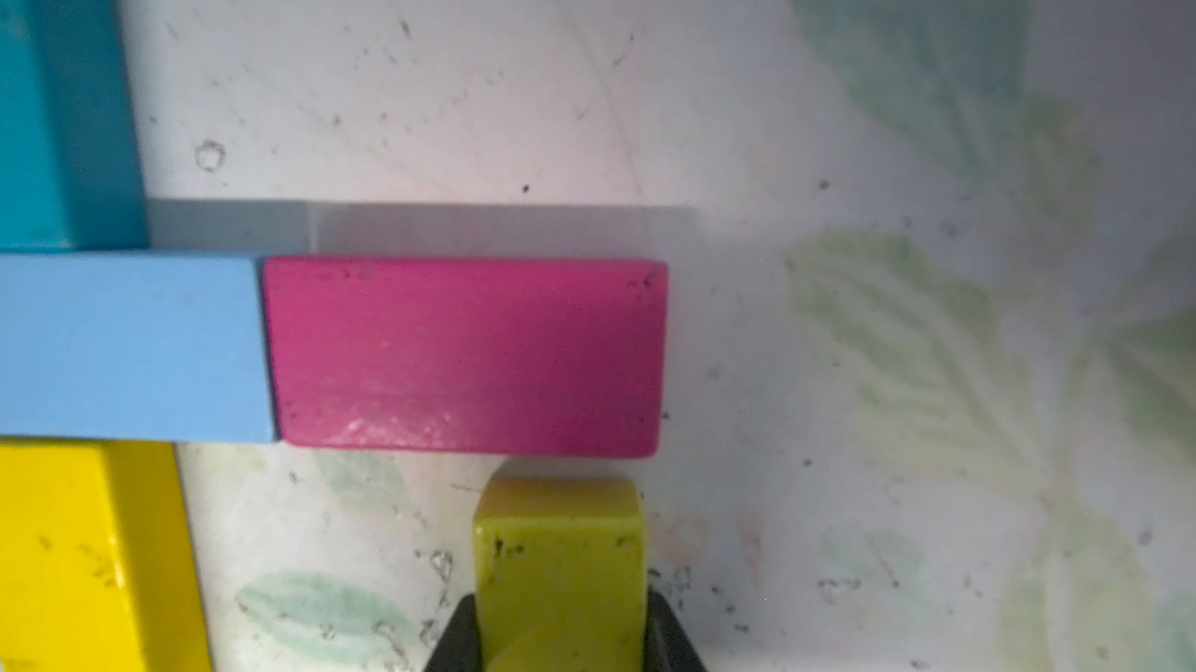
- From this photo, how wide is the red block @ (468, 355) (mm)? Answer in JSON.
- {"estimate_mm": 27}
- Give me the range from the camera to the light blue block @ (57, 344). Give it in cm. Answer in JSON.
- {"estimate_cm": 7.5}
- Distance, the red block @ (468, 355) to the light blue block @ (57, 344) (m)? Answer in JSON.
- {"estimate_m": 0.064}
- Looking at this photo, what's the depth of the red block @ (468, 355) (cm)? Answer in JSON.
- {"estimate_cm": 7.2}
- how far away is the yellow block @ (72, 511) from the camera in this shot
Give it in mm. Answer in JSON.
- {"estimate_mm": 82}
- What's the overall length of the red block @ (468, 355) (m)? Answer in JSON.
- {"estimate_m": 0.059}
